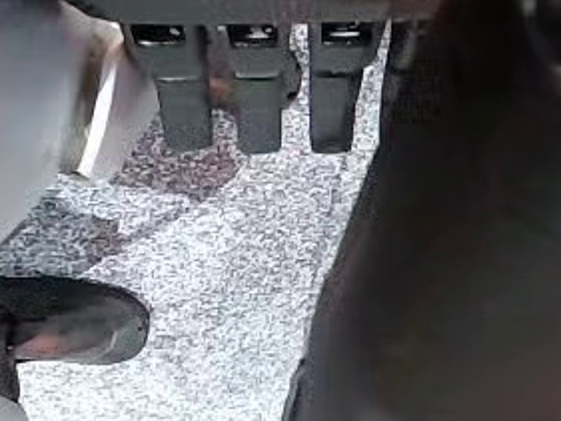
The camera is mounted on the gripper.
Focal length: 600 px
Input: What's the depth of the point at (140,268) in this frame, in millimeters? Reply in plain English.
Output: The point at (140,268) has a depth from the camera of 558 mm.
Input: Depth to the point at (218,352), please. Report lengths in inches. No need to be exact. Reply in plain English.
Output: Measured from the camera, the point at (218,352) is 24 in away.
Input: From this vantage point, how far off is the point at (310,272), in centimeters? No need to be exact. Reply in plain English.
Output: The camera sees the point at (310,272) at a depth of 59 cm.
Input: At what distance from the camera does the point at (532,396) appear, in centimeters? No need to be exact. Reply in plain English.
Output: From the viewpoint of this photo, the point at (532,396) is 6 cm away.
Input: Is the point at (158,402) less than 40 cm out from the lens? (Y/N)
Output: N
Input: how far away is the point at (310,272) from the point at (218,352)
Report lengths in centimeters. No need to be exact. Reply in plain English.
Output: The Euclidean distance from the point at (218,352) to the point at (310,272) measures 12 cm.
